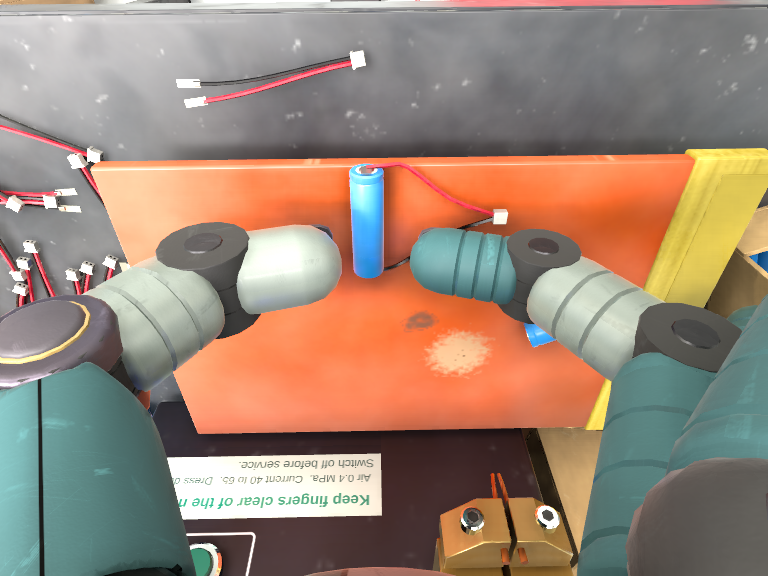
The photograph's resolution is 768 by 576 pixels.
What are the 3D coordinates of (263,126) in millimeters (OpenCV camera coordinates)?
(-59, -79, 227)

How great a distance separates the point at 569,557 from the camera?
0.19 m

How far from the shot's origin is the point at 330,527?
262 mm

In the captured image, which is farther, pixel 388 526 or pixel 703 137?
pixel 388 526

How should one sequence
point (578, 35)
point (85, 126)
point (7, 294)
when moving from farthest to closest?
point (7, 294), point (85, 126), point (578, 35)

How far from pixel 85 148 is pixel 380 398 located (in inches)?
8.17

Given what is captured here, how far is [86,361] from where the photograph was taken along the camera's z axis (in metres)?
0.12

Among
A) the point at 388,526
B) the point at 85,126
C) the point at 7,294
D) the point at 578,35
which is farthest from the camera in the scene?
the point at 7,294

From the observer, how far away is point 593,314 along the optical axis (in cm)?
14.1

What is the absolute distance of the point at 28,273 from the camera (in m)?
0.27

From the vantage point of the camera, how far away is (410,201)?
0.672 feet

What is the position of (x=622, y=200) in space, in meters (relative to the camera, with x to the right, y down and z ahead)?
(0.106, -0.039, 0.206)

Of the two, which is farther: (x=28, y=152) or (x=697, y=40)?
(x=28, y=152)

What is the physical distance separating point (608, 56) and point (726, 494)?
21.3cm

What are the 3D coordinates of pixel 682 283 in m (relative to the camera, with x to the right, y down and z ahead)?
(0.149, -0.002, 0.233)

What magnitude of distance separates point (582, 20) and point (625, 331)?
14.7 cm

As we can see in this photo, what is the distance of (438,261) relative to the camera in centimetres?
16.8

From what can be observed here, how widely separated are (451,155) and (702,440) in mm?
194

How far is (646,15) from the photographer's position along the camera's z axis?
0.20 meters

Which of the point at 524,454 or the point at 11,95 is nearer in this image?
the point at 11,95

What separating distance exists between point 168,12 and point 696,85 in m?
0.24

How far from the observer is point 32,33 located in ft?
0.66

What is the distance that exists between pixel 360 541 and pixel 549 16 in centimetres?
27.6
